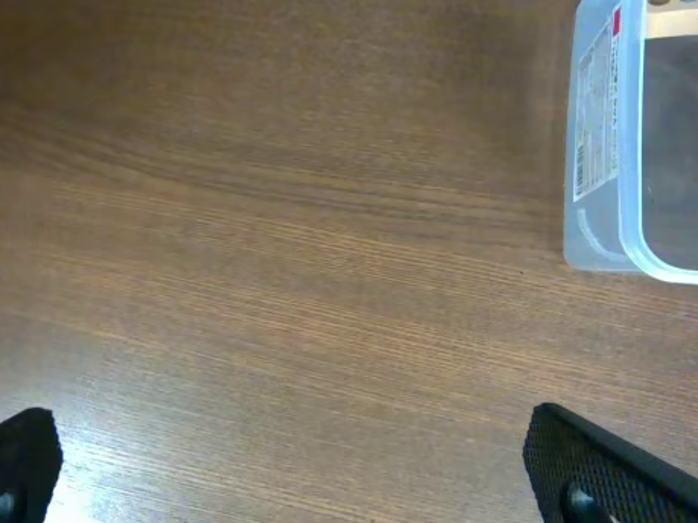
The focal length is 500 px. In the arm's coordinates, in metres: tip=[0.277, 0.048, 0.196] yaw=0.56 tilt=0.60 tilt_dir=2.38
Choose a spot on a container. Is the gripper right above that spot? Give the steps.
Container: at (671, 201)
Where the gripper would land: (348, 355)
Offset right in the image ≈ 0.183 m
Offset up in the image ≈ 0.090 m
Image right, in the arm's axes = (cos(yaw), sin(yaw)) = (cos(0.56), sin(0.56)) = (0.847, 0.531)
Image up, in the arm's axes = (-sin(yaw), cos(yaw)) = (-0.531, 0.847)
Move = offset right × image right + offset up × image up = 0.183 × (0.847, 0.531) + 0.090 × (-0.531, 0.847) = (0.107, 0.173) m
Target = tip + move = (0.277, 0.048) + (0.107, 0.173) = (0.384, 0.221) m
Length of the move = √(0.107² + 0.173²) = 0.203 m
Lined up (within 0.02 m)? 0.203 ≥ 0.02, so no
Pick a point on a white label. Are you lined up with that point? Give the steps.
White label: at (596, 145)
Where the gripper would land: (348, 355)
Offset right in the image ≈ 0.118 m
Offset up in the image ≈ 0.103 m
Image right, in the arm's axes = (cos(yaw), sin(yaw)) = (cos(0.56), sin(0.56)) = (0.847, 0.531)
Image up, in the arm's axes = (-sin(yaw), cos(yaw)) = (-0.531, 0.847)
Move = offset right × image right + offset up × image up = 0.118 × (0.847, 0.531) + 0.103 × (-0.531, 0.847) = (0.045, 0.150) m
Target = tip + move = (0.277, 0.048) + (0.045, 0.150) = (0.322, 0.198) m
Length of the move = √(0.045² + 0.150²) = 0.157 m
Lined up (within 0.02 m)? 0.157 ≥ 0.02, so no
